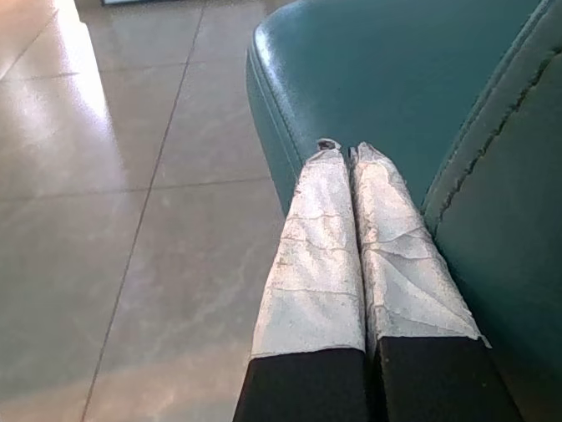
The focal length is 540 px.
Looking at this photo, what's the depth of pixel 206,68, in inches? Pixel 206,68 sits about 64.0 inches away.
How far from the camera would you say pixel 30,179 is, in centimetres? Roughly 132.4 centimetres from the viewpoint.
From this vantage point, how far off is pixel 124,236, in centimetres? It's about 113.4 centimetres away.
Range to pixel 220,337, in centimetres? It's 92.2 centimetres away.
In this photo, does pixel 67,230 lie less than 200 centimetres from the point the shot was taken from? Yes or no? yes
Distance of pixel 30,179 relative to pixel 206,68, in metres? 0.599 metres
